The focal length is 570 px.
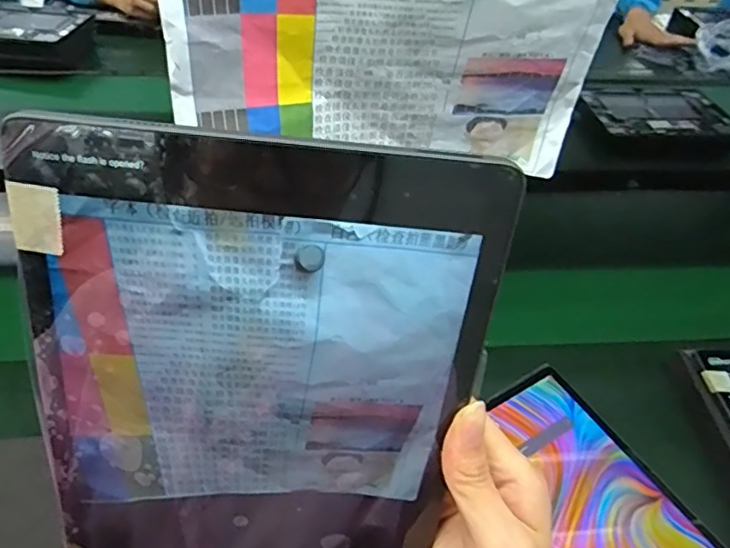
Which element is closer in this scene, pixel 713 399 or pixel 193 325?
pixel 193 325

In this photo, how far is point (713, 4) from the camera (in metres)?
1.31

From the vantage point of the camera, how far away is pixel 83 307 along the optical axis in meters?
0.20

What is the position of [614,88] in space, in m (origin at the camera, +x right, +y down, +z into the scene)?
(0.473, -0.352, 1.117)

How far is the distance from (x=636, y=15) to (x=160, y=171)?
1.45 meters

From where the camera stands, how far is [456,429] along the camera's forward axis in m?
0.22

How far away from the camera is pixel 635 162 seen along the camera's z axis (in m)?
0.99

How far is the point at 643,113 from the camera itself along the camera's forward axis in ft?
3.53

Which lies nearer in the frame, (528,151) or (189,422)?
(189,422)

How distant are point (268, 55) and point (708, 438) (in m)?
0.60

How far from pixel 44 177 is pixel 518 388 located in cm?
56.0

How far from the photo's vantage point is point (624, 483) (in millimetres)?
586

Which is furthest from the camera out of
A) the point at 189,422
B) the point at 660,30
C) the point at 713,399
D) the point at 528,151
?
the point at 660,30

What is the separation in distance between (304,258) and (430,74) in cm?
26.3

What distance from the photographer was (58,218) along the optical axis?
18.8 centimetres

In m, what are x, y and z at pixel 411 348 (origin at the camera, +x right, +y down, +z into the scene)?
(0.017, 0.028, 0.213)

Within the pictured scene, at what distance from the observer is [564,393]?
0.65 m

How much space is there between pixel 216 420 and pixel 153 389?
1.12 inches

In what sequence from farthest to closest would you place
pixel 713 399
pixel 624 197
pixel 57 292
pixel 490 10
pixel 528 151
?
1. pixel 624 197
2. pixel 713 399
3. pixel 528 151
4. pixel 490 10
5. pixel 57 292

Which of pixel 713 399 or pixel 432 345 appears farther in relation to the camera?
pixel 713 399

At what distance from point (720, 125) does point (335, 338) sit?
1.10 m

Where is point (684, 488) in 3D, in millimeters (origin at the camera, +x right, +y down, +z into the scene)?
(332, 224, 617)

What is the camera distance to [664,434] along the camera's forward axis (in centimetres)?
64.9
